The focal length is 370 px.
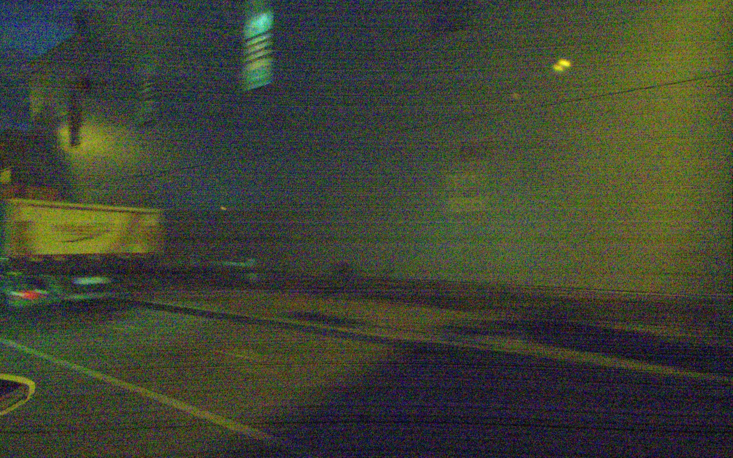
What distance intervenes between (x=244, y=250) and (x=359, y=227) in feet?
16.0

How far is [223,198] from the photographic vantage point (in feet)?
44.6

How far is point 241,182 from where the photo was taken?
1307 centimetres

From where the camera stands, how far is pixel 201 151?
14.2 m

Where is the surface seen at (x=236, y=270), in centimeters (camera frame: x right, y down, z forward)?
(-461, 118, 1328)

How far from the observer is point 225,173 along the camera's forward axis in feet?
44.3

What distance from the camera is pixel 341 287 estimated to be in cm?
943

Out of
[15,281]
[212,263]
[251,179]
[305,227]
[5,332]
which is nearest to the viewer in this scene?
[5,332]

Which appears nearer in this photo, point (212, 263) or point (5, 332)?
point (5, 332)

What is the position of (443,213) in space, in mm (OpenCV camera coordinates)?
(1899, -547, 9258)

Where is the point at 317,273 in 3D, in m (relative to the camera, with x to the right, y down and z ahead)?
(-1.49, 1.09, 11.33)

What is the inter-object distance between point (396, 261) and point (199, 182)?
8.83m

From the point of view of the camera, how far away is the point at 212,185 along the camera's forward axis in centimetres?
1392

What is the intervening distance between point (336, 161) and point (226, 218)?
5.15m

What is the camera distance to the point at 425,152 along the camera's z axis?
948 centimetres

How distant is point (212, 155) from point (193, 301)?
710 centimetres

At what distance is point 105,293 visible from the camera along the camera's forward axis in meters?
9.35

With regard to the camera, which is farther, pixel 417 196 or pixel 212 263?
pixel 212 263

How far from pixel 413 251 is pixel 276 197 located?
508 centimetres

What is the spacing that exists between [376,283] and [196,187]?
28.7 feet

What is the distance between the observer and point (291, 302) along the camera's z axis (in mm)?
8161

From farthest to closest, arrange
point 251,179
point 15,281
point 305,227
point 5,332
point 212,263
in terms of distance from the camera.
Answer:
point 212,263, point 251,179, point 305,227, point 15,281, point 5,332

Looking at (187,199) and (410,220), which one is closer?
(410,220)
